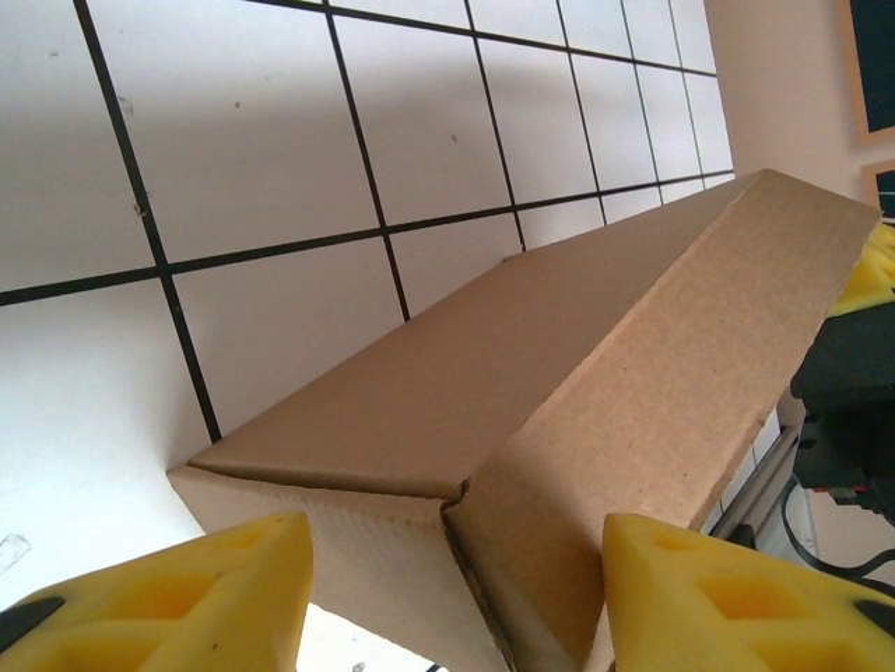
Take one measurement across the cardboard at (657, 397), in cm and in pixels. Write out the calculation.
Actual size ≈ 17.8 cm
Endpoints: (324, 607), (845, 279)
Apparent size = √((845 − 324)² + (607 − 279)²) = 616 px
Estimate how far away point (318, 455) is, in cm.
12.8
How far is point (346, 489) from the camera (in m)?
0.111
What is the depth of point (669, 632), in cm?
6.6
